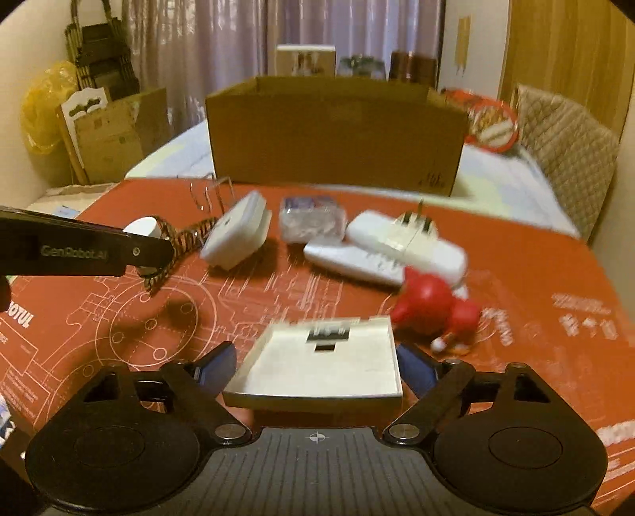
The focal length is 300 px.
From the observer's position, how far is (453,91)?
0.543m

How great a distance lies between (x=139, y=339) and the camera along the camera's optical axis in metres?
0.204

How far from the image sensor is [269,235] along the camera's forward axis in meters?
0.305

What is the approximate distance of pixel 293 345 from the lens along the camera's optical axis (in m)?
0.148

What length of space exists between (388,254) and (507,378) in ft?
0.617

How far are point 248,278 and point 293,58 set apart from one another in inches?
21.11

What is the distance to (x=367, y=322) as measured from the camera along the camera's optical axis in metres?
0.158

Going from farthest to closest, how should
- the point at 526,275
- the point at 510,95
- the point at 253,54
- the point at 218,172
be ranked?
the point at 253,54 → the point at 510,95 → the point at 218,172 → the point at 526,275

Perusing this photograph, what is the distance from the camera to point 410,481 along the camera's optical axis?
4.2 cm

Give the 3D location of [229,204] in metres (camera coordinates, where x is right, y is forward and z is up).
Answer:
(-0.111, 0.358, 0.089)

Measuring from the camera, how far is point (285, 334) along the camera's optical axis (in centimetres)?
15.7

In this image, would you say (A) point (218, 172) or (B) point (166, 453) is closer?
(B) point (166, 453)

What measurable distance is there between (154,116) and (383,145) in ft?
3.745

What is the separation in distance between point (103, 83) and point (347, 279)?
76.36 inches

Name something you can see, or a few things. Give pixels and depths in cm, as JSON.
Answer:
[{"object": "flat white square tile", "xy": [322, 364], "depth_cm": 13.1}]

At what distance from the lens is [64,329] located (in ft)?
0.656

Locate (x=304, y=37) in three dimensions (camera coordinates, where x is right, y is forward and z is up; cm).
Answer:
(-6.7, 114.0, 118.9)

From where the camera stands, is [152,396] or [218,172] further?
[218,172]
